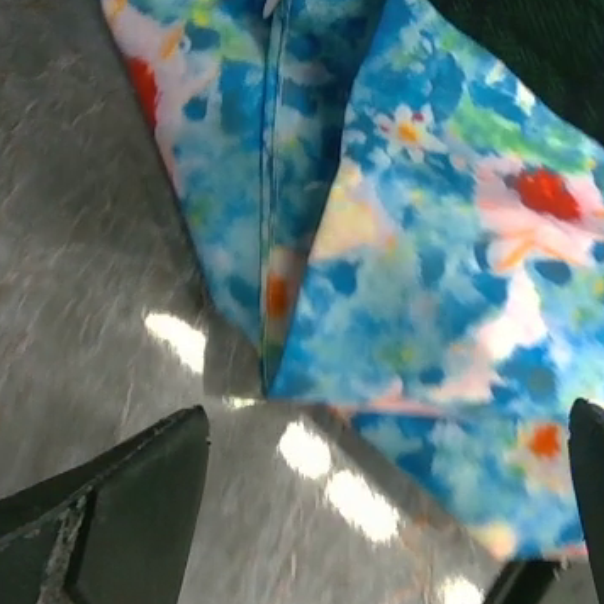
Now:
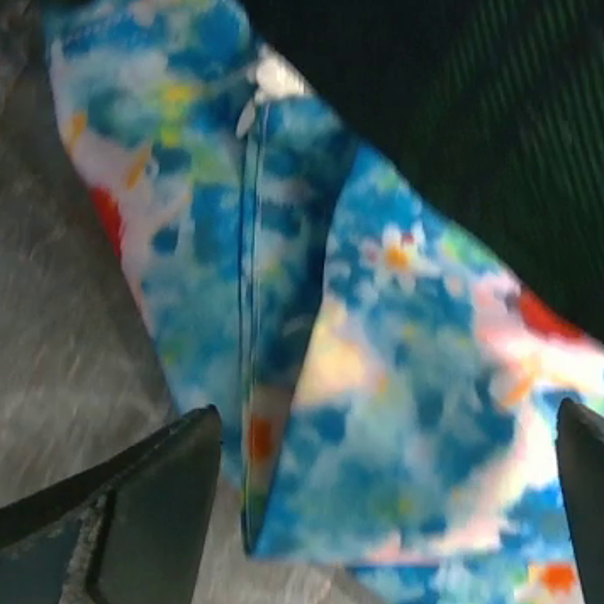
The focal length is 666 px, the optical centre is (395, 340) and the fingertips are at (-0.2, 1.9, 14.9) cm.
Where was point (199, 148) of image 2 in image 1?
[227, 29]
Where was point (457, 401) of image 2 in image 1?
[457, 262]
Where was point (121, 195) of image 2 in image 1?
[157, 66]
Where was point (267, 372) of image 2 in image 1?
[284, 236]
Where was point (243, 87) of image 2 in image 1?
out of view
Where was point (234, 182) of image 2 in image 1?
[259, 61]
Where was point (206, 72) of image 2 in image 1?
out of view
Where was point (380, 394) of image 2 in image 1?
[388, 251]
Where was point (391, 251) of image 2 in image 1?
[402, 127]
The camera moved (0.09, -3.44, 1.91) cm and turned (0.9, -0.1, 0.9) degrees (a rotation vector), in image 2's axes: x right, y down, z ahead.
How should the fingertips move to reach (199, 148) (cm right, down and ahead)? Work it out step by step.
Same point in image 1: (227, 29)
Lens distortion: small
Without the rotation = (227, 29) rotated by (-0.9, 0.1, -0.9) degrees = (225, 44)
Shift in y = 44 - 148 = -104 px
Pixels from centre = 44 - 340 = -296 px
Depth = (focal length * move down - pixels from centre * move ahead) / shift = (666 * (-3.44) - (-296) * 1.91) / (-104) = (-2291.04 - (-565.36)) / (-104) = -1725.68 / (-104) = 16.6 cm
Right of the camera = (x - centre x) * depth / focal length = (199 - 395) * 16.6 / 666 = -4.9 cm
Down from the camera = (y - centre y) * depth / focal length = (148 - 340) * 16.6 / 666 = -4.8 cm
Offset = (right, down, depth) - fingertips = (-4.9, -4.8, 16.6) - (-0.2, 1.9, 14.9) = (-4.7, -6.7, 1.7) cm
Between the fingers? no
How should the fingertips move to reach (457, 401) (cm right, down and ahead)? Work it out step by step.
Same point in image 1: (457, 262)
Lens distortion: small
Without the rotation = (457, 262) rotated by (-0.9, 0.1, -0.9) degrees = (457, 272)
Shift in y = 272 - 401 = -129 px
Pixels from centre = 272 - 340 = -68 px
Depth = (focal length * move down - pixels from centre * move ahead) / shift = (666 * (-3.44) - (-68) * 1.91) / (-129) = (-2291.04 - (-129.88)) / (-129) = -2161.16 / (-129) = 16.8 cm
Right of the camera = (x - centre x) * depth / focal length = (457 - 395) * 16.8 / 666 = 1.6 cm
Down from the camera = (y - centre y) * depth / focal length = (401 - 340) * 16.8 / 666 = 1.5 cm
Offset = (right, down, depth) - fingertips = (1.6, 1.5, 16.8) - (-0.2, 1.9, 14.9) = (1.8, -0.4, 1.9) cm
Between the fingers? maybe
